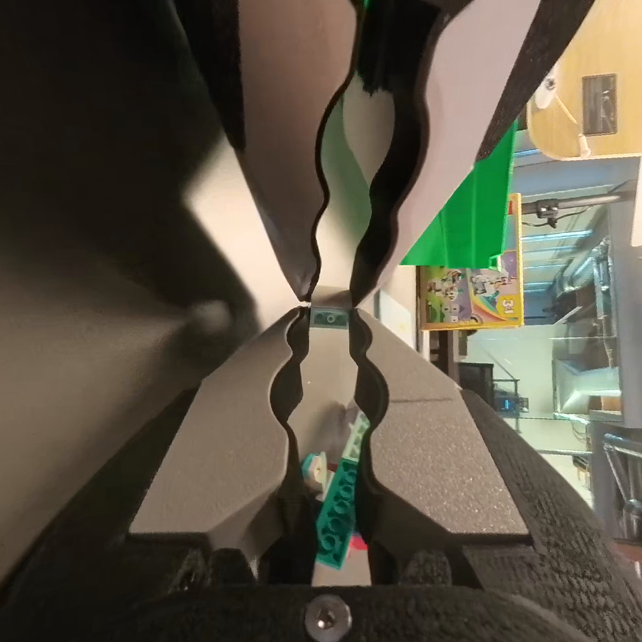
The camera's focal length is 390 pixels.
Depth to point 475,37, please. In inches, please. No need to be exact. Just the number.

4

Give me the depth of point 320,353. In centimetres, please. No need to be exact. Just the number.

21

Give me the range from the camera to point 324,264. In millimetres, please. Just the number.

218

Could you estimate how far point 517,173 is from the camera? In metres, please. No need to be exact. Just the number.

4.91

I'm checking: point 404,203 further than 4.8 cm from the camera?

Yes.

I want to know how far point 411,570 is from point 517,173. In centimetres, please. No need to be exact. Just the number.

573

